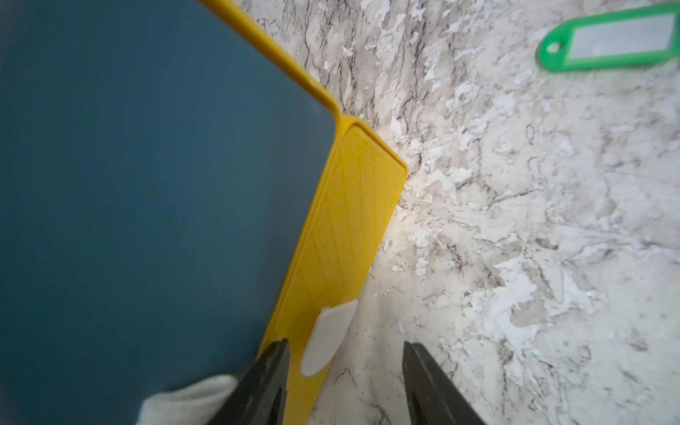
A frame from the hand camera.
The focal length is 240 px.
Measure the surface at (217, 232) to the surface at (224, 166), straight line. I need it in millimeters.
17 millimeters
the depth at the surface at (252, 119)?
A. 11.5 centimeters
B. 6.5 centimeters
B
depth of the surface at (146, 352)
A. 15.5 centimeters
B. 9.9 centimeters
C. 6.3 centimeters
C
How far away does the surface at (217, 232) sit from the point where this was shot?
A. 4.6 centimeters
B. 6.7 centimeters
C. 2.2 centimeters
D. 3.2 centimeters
B
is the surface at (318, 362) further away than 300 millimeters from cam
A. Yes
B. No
B
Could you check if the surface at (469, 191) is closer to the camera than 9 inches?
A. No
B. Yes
B
